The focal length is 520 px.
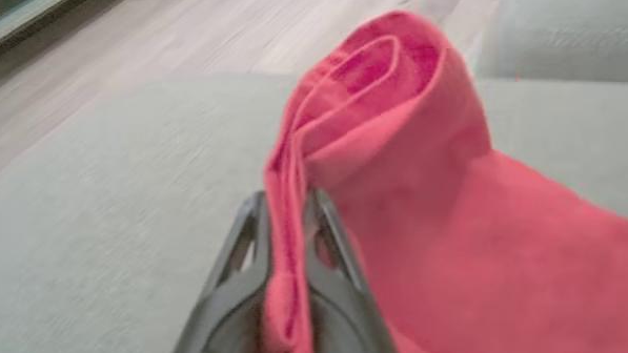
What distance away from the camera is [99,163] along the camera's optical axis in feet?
1.35

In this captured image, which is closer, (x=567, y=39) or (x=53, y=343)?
(x=53, y=343)

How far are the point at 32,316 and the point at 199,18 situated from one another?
5.167ft

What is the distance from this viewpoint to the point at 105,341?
25.8 centimetres

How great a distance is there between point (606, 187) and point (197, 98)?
325mm

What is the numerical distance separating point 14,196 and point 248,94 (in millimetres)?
215

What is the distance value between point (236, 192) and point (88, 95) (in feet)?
4.47

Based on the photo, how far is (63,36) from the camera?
2.03 m

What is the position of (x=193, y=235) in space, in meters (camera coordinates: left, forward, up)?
(0.070, 0.298, -0.035)

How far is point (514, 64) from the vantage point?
18.52 inches

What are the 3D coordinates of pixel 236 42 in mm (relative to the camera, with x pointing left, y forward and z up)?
(225, 1481, 387)

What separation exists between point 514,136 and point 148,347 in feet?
0.73

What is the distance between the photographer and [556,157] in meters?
0.27

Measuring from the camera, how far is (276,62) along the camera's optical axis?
1310mm

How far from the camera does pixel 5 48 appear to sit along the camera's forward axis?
82.62 inches

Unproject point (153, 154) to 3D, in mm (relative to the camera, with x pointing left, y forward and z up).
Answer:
(124, 393, 16)

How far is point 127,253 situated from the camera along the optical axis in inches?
11.99

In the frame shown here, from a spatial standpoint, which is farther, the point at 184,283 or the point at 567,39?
the point at 567,39

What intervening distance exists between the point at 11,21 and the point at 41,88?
0.35m

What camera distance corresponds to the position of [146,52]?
5.315ft
